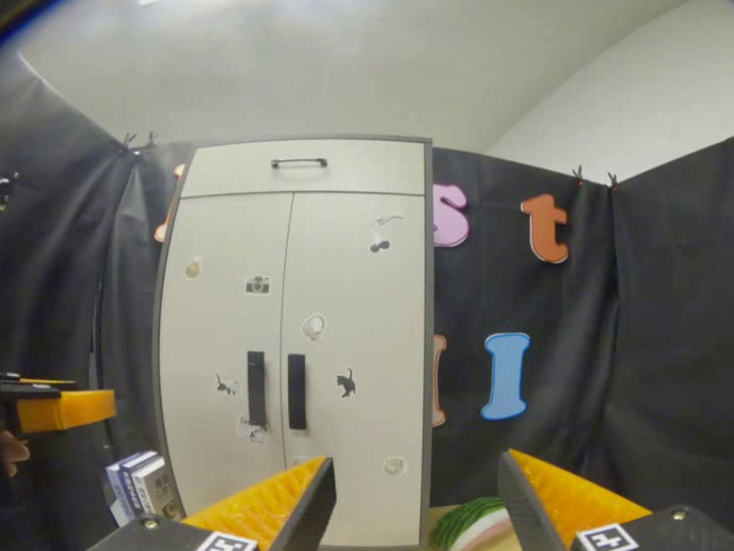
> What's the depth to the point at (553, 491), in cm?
I'd say 9.1cm.
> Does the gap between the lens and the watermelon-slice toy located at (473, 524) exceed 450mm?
yes
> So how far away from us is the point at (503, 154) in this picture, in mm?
The camera is 2343mm from the point at (503, 154).
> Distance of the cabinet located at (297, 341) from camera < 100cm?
yes
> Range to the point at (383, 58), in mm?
1748mm, roughly.
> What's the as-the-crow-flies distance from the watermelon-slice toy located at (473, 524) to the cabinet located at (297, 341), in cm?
About 66.8cm.
